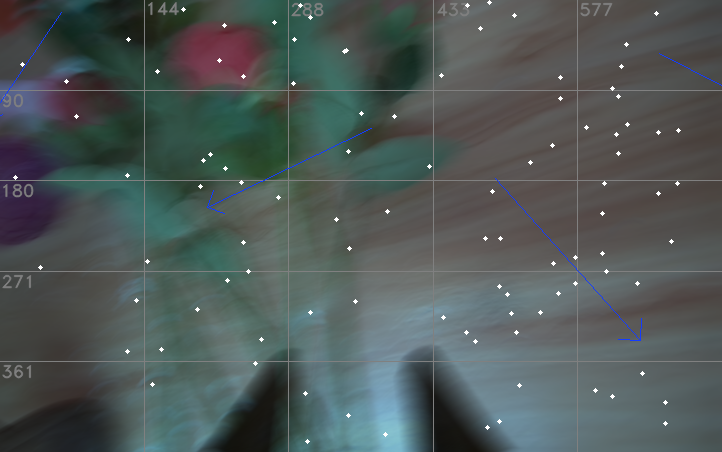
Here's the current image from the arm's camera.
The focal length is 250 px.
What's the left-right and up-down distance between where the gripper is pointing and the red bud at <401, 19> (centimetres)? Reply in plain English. Move 3.4 centimetres to the right and 12.2 centimetres up.
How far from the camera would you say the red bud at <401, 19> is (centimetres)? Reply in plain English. Maybe 16.4 centimetres.
